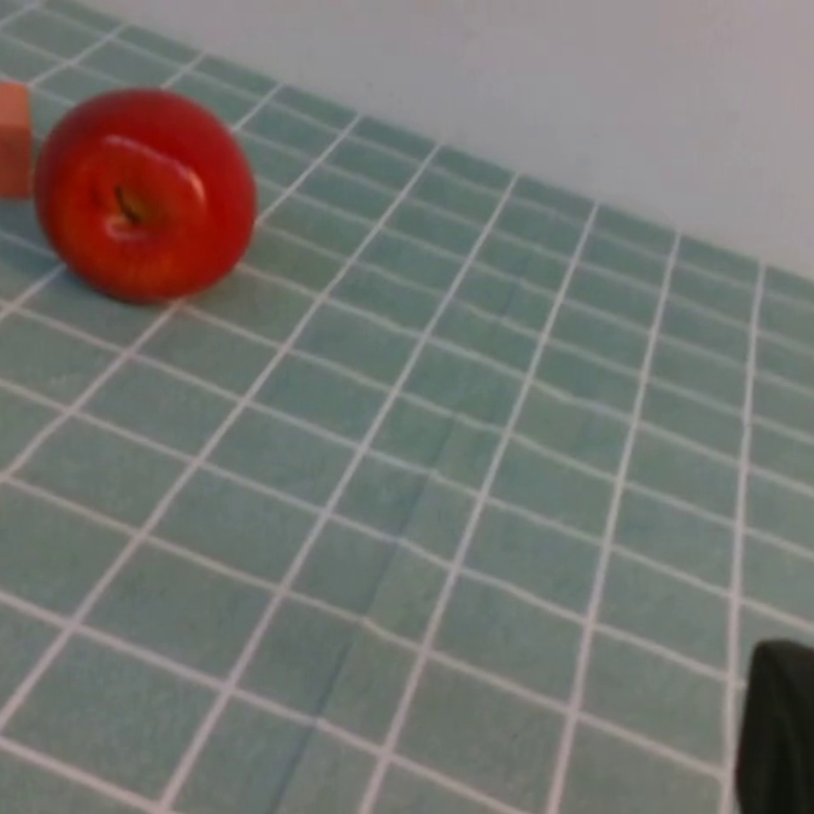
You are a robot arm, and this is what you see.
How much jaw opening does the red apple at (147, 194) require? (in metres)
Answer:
0.082 metres
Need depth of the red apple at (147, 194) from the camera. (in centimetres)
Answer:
38.7 centimetres
